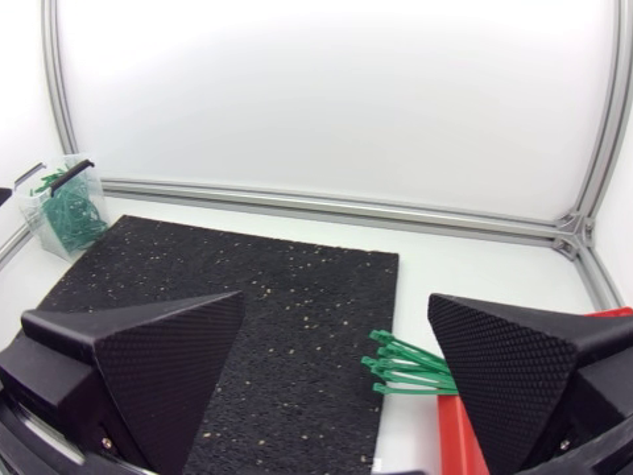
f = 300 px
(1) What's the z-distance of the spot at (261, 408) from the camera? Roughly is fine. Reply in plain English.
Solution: Roughly 28 cm from the viewpoint.
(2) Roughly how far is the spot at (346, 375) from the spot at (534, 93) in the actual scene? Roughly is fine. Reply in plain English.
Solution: Roughly 50 cm.
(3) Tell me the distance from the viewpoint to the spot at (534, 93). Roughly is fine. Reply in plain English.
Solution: Roughly 35 cm from the viewpoint.
